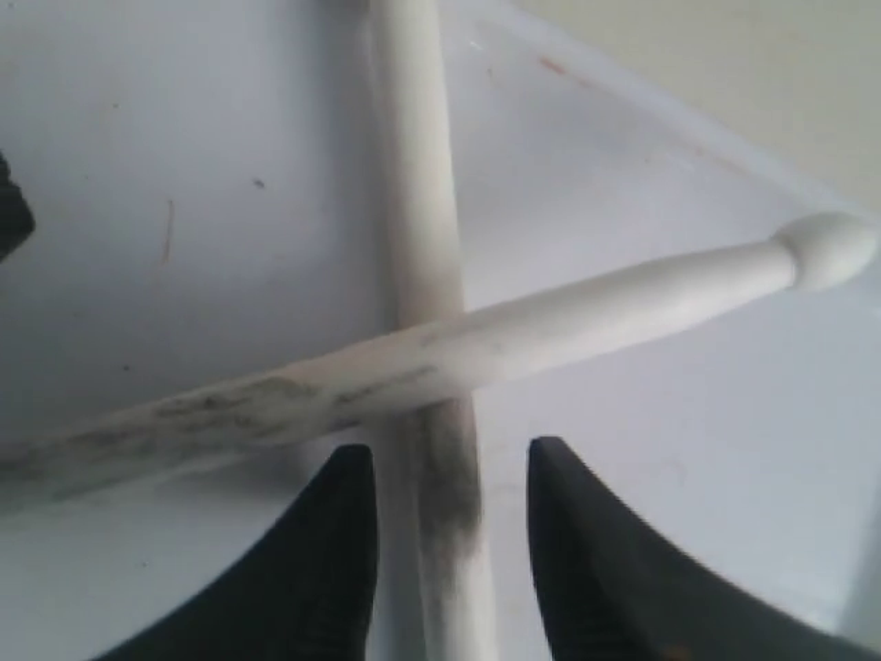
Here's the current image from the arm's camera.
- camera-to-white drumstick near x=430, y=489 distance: 127mm
